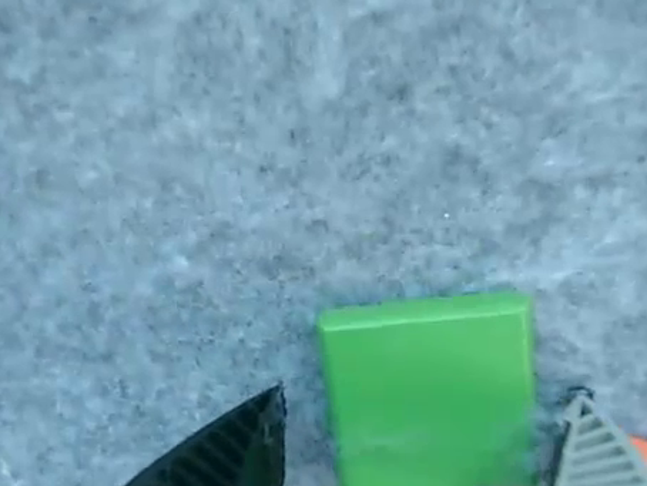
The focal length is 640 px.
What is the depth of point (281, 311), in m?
0.117
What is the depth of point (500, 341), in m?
0.105
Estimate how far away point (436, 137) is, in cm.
10.6
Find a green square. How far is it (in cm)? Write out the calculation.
Pixel: (429, 375)
Endpoints: (329, 404), (532, 389)
Size in pixels = √((532 − 329)² + (404 − 389)²) = 204 px
Actual size ≈ 3.4 cm
Depth = focal length × actual size / size in pixels = 640 × 3.4 / 204 = 10.7 cm
